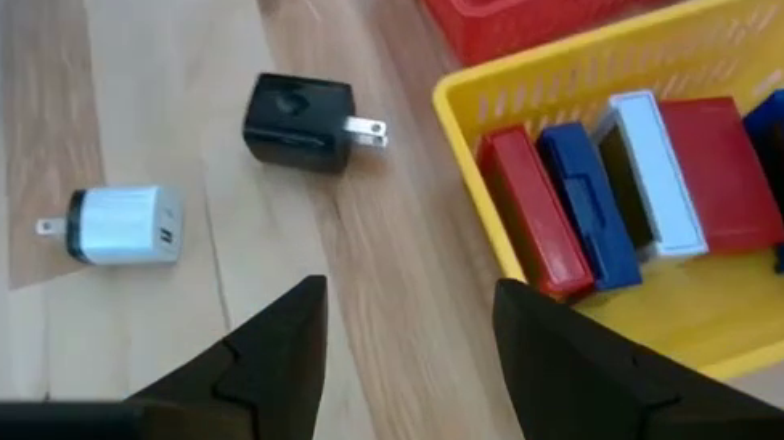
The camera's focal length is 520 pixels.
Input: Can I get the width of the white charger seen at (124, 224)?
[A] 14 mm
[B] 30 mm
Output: B
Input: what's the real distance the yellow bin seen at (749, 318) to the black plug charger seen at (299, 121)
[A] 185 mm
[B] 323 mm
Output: A
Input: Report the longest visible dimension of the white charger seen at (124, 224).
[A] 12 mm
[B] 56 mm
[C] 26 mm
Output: B
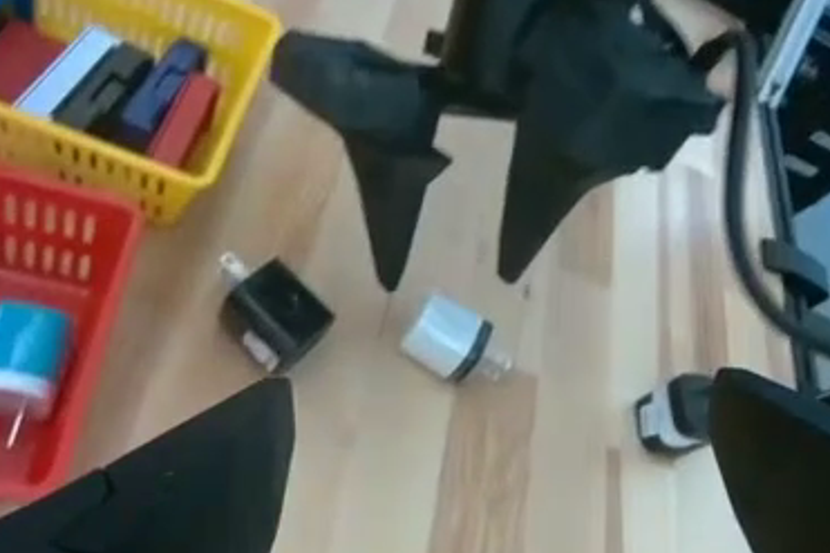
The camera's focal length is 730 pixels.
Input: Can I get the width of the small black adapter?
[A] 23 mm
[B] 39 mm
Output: B
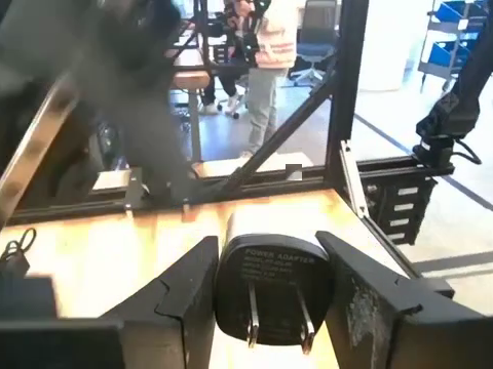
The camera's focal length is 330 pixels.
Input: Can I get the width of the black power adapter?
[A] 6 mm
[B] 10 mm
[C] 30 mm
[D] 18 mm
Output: C
